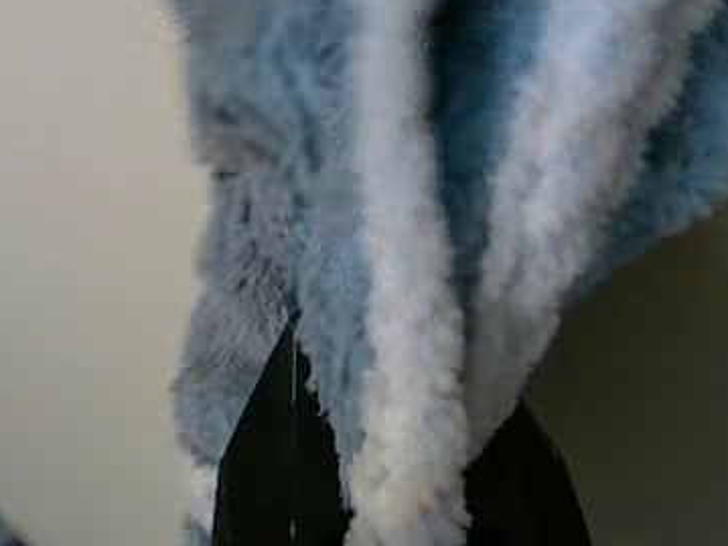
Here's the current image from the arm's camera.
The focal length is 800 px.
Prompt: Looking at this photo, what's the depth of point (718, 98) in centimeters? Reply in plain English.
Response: Along the camera's viewing axis, point (718, 98) is 10.2 cm out.

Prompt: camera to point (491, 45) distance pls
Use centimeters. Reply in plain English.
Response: In camera coordinates, point (491, 45) has a depth of 9.7 cm.

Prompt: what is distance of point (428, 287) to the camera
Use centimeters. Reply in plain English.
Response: From the lens, point (428, 287) is about 8.4 cm away.

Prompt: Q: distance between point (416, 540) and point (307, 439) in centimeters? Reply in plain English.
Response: Straight-line distance, point (416, 540) to point (307, 439): 2.0 cm.

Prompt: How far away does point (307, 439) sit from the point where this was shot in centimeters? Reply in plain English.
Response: In this image, the depth of point (307, 439) is roughly 9.3 cm.

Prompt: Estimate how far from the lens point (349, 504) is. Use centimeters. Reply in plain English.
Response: The camera sees point (349, 504) at a depth of 8.5 cm.

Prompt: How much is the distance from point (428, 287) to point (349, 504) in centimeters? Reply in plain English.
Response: Measured point to point, point (428, 287) and point (349, 504) are 2.4 cm apart.

